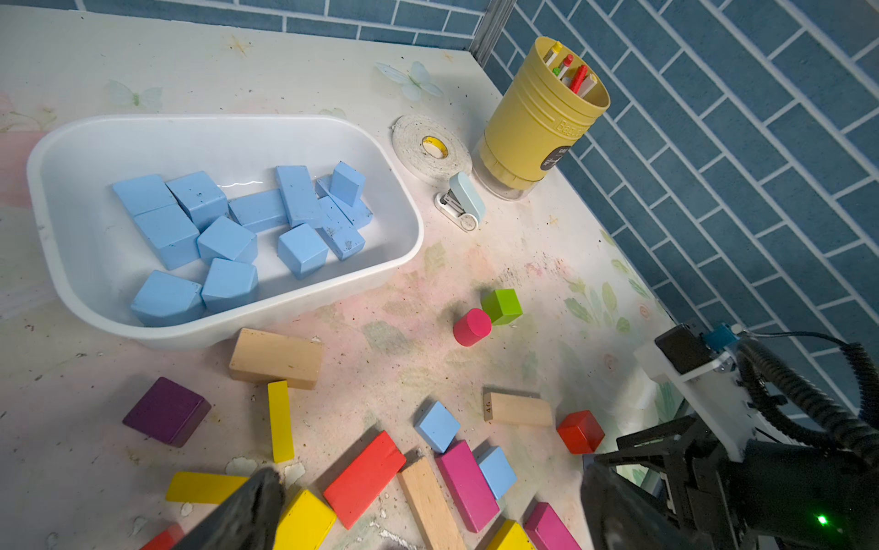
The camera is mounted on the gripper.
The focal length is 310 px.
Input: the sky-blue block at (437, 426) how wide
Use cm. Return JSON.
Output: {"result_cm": 3.2}
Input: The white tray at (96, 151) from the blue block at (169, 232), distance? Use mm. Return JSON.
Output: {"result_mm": 64}
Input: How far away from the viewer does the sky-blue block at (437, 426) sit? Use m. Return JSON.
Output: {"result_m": 0.269}
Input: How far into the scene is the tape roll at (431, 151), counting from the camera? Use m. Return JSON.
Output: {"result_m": 0.446}
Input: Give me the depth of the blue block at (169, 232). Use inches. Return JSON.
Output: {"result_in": 9.0}
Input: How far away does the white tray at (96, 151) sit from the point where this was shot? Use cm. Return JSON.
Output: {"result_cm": 21.2}
